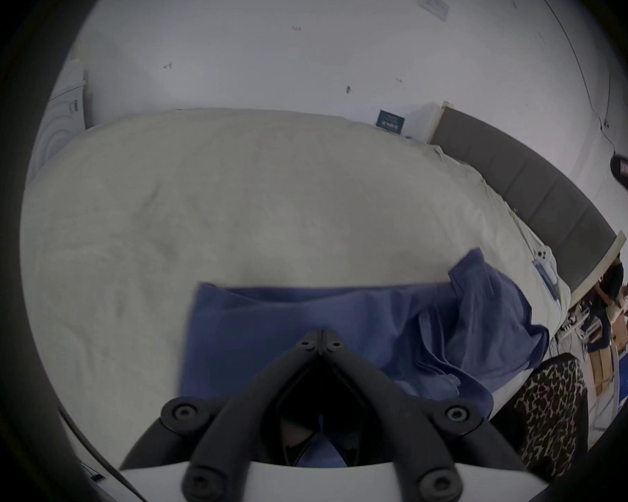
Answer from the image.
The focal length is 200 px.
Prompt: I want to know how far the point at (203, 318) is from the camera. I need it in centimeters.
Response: 13.8 cm

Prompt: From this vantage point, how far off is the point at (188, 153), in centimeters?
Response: 30.6 cm

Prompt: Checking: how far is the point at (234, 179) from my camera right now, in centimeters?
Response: 27.6 cm

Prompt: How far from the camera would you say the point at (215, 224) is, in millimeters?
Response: 211 mm

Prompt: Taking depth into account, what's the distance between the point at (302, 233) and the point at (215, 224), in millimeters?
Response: 103 mm

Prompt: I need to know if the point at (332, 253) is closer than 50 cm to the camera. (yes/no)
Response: yes

